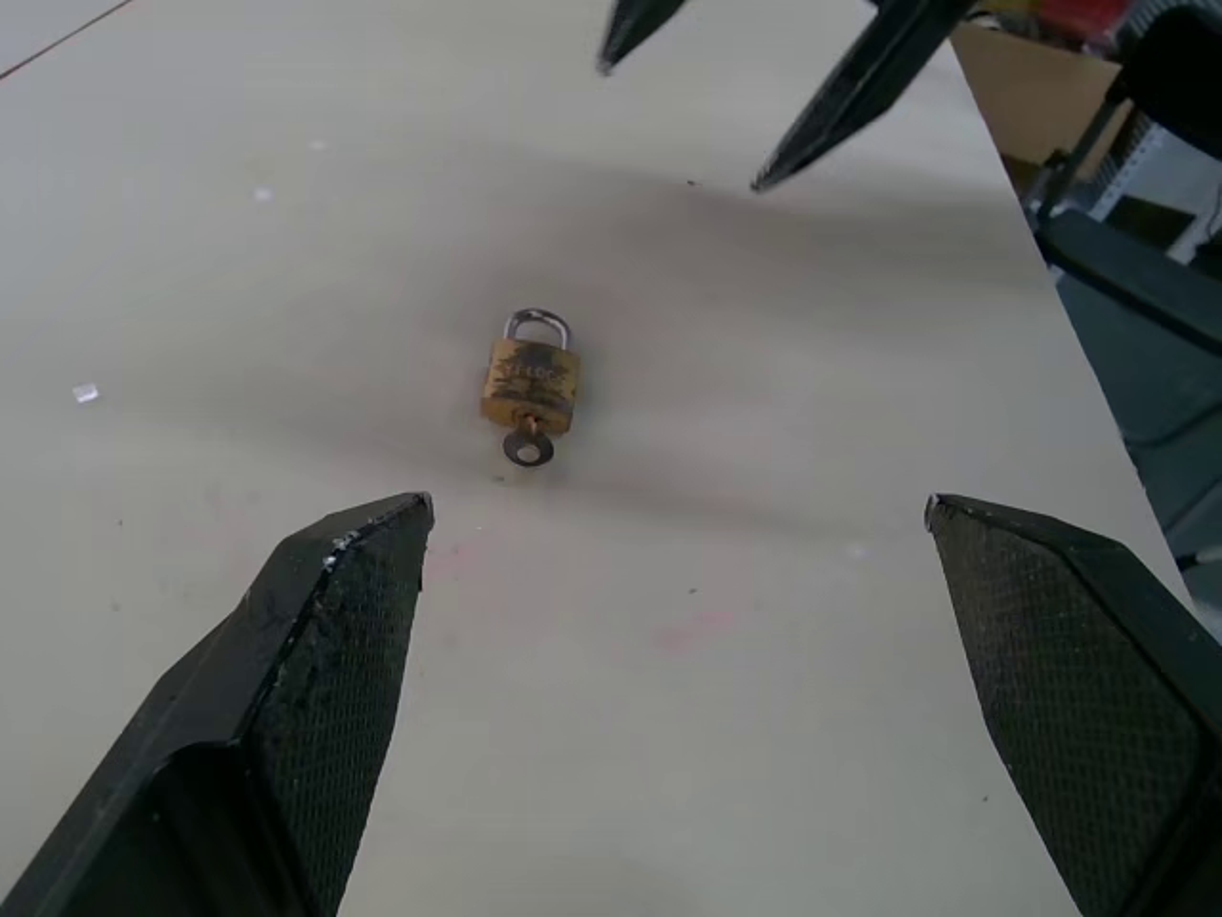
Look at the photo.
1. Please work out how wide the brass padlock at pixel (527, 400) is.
Something like 2.2 cm.
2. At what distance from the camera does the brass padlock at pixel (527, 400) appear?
It's 18.2 cm away.
